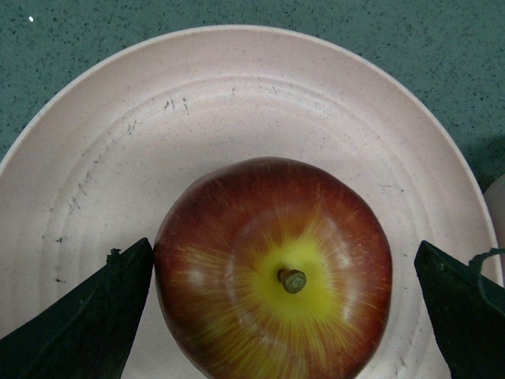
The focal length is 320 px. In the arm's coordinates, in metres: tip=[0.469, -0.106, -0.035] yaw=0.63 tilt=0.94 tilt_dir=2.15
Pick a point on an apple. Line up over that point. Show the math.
Apple: pixel (272, 292)
Where the gripper would land: (283, 251)
Offset right in the image ≈ -0.006 m
Offset up in the image ≈ -0.014 m
Image right, in the arm's axes = (cos(yaw), sin(yaw)) = (cos(0.63), sin(0.63)) = (0.808, 0.589)
Image up, in the arm's axes = (-sin(yaw), cos(yaw)) = (-0.589, 0.808)
Move = offset right × image right + offset up × image up = -0.006 × (0.808, 0.589) + (-0.014) × (-0.589, 0.808) = (0.003, -0.015) m
New position = tip + move = (0.469, -0.106) + (0.003, -0.015) = (0.472, -0.121) m
Length of the move = √(0.003² + (-0.015)²) = 0.015 m
Lined up already (within 0.02 m)? 0.015 < 0.02, so yes
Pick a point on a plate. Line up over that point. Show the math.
Plate: pixel (237, 95)
Where the gripper would land: (283, 251)
Offset right in the image ≈ -0.016 m
Offset up in the image ≈ 0.090 m
Image right, in the arm's axes = (cos(yaw), sin(yaw)) = (cos(0.63), sin(0.63)) = (0.808, 0.589)
Image up, in the arm's axes = (-sin(yaw), cos(yaw)) = (-0.589, 0.808)
Move = offset right × image right + offset up × image up = -0.016 × (0.808, 0.589) + 0.090 × (-0.589, 0.808) = (-0.066, 0.063) m
New position = tip + move = (0.469, -0.106) + (-0.066, 0.063) = (0.403, -0.043) m
Length of the move = √((-0.066)² + 0.063²) = 0.091 m
Lined up already (within 0.02 m)? 0.091 ≥ 0.02, so no
